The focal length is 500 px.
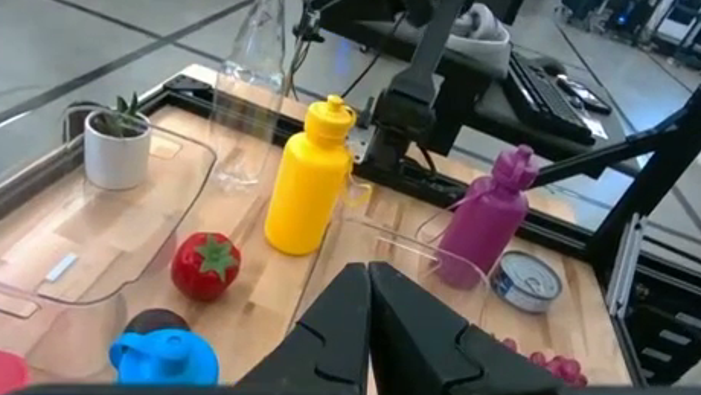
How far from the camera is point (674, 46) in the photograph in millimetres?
5050

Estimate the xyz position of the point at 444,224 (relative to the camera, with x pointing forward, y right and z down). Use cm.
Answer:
(75.5, 14.0, 4.1)

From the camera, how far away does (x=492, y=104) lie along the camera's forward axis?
3.510ft

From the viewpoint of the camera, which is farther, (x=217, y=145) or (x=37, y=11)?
(x=37, y=11)

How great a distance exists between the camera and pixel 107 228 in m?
0.53

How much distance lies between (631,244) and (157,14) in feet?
11.47

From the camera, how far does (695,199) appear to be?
3518mm

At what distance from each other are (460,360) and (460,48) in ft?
3.30

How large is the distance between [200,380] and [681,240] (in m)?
3.36

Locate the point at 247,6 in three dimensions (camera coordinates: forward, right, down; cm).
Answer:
(409.5, -87.1, -160.5)

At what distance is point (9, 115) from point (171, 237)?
2005mm

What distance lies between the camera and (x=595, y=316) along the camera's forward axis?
685 mm

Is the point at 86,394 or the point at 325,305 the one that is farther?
the point at 325,305

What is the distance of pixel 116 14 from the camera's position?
3.20 metres

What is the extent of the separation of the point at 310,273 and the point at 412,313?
507 millimetres

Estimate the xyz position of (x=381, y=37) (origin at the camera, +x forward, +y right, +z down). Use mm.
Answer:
(1026, 63, -332)

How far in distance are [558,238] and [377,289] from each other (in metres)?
0.77

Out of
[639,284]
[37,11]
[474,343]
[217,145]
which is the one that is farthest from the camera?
[37,11]

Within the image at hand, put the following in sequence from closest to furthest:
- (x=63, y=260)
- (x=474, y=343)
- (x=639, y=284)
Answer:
1. (x=474, y=343)
2. (x=63, y=260)
3. (x=639, y=284)

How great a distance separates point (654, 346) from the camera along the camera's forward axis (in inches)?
32.67

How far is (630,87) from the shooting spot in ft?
13.43

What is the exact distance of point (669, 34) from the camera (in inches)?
197.61

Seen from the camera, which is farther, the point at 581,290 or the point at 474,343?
the point at 581,290
